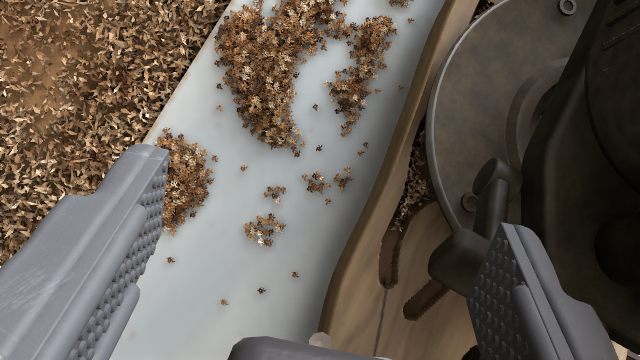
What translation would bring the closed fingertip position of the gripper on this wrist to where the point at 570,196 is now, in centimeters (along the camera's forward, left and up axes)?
(5.2, -8.9, 0.7)

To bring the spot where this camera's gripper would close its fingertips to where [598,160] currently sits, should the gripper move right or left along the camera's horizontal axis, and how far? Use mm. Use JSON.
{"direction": "right", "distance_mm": 101}

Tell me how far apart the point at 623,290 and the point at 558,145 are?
5.7cm

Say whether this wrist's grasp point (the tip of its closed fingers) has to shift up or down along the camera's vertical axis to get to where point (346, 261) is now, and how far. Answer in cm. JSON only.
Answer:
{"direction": "down", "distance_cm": 2.7}

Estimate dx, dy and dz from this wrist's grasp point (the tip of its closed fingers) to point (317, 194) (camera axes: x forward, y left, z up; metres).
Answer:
(0.149, 0.003, 0.006)

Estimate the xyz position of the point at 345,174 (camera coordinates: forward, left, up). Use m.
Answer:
(0.309, -0.014, 0.003)

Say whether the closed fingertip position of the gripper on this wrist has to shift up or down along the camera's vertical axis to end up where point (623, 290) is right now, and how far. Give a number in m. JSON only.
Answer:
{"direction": "down", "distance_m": 0.026}

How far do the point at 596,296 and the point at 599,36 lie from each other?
94 millimetres

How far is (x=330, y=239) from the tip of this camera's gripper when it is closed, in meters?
0.148

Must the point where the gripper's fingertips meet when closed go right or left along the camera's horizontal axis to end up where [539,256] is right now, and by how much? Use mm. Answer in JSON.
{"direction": "right", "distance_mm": 52}

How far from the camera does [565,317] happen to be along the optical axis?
12.1 centimetres

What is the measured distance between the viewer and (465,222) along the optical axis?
279 millimetres

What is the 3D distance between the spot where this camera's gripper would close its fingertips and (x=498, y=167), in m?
0.083

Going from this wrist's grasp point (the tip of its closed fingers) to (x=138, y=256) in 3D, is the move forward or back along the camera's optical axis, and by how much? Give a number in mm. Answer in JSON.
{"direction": "back", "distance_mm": 20}

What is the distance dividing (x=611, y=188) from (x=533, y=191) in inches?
1.09

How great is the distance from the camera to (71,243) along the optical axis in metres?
0.107

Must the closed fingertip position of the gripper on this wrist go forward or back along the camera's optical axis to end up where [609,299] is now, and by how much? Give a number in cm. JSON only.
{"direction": "forward", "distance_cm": 4.9}

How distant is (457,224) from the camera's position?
27.7cm

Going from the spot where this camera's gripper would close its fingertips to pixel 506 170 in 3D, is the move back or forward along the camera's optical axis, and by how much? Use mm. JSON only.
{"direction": "forward", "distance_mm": 52}

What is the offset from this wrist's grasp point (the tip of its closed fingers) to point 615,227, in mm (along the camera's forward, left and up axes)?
(42, -100, -3)
